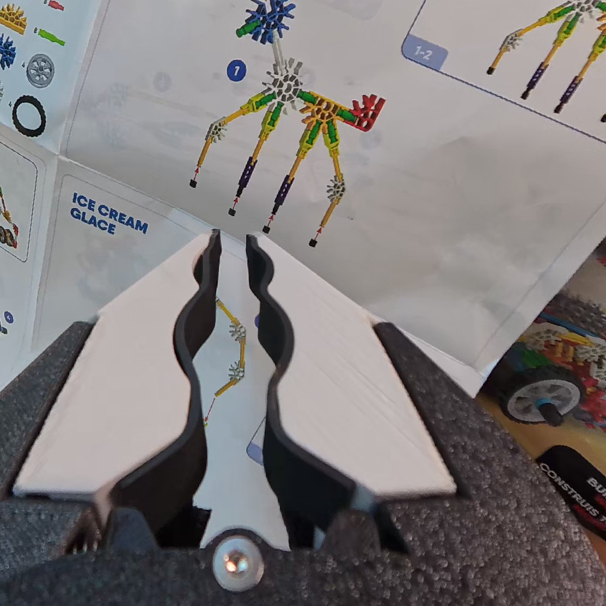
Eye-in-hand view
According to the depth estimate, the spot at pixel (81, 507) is 2 inches from the camera.
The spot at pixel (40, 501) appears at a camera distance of 2 inches.
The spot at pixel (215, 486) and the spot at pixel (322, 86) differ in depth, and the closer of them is the spot at pixel (322, 86).
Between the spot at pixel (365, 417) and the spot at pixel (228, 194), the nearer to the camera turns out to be the spot at pixel (365, 417).
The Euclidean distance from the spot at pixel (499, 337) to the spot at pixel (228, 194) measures 4 inches.
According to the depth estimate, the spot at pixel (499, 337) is 7 inches from the camera.
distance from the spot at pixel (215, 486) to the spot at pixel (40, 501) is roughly 6 inches
